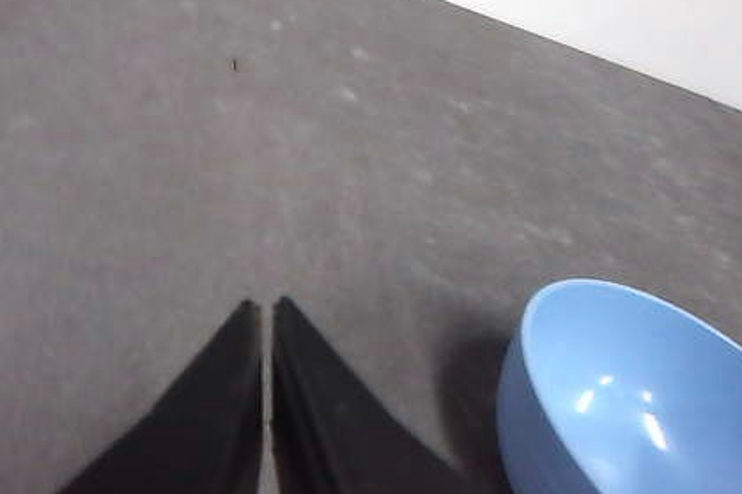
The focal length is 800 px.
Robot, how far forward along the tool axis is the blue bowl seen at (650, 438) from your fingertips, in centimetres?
14.9
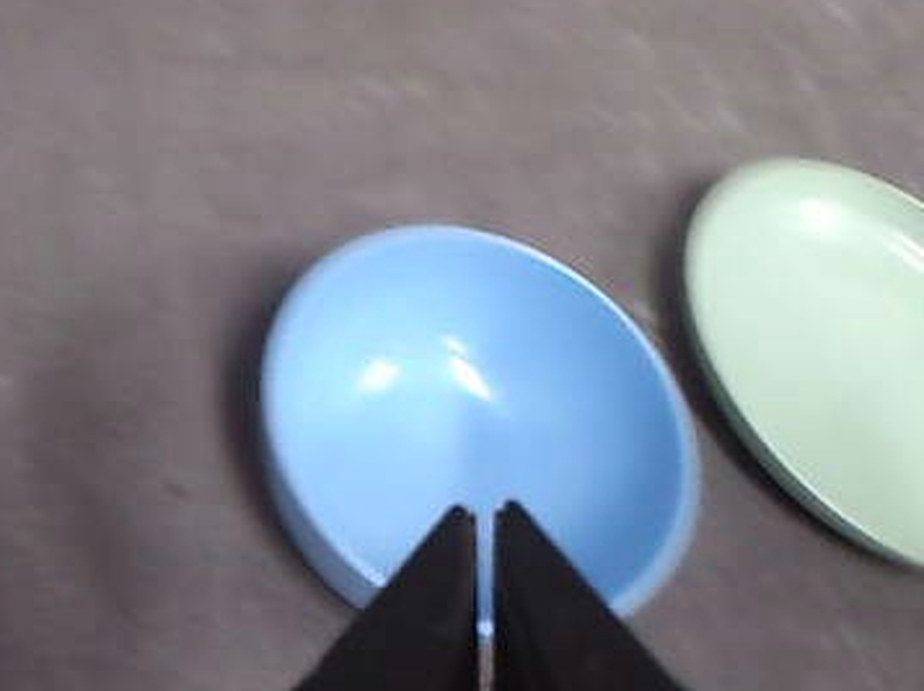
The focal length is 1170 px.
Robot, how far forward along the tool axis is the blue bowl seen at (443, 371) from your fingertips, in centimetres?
25.7
